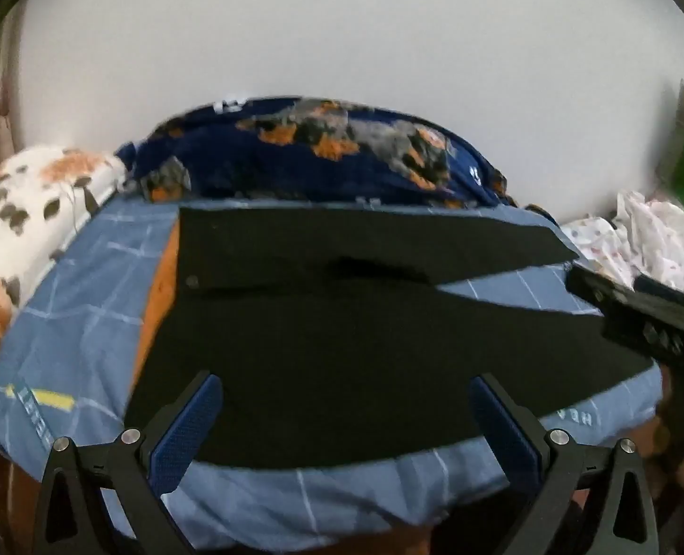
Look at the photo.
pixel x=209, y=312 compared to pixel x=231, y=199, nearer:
Pixel x=209, y=312
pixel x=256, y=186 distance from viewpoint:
48.5 centimetres
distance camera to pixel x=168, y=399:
20.4 centimetres
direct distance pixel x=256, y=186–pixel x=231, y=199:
5.0 centimetres
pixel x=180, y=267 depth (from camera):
32.7 centimetres
